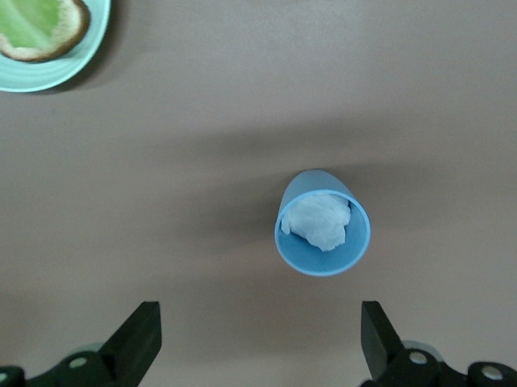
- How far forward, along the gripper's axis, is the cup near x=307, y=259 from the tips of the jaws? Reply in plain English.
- Only counting the approach direction, the cup near x=307, y=259 is forward of the fingertip plane by 150 millimeters.
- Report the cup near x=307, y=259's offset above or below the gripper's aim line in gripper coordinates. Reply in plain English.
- The gripper's vertical error to the cup near x=307, y=259, expressed in its own frame, is 24 millimeters down.
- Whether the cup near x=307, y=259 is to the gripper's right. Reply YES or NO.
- YES
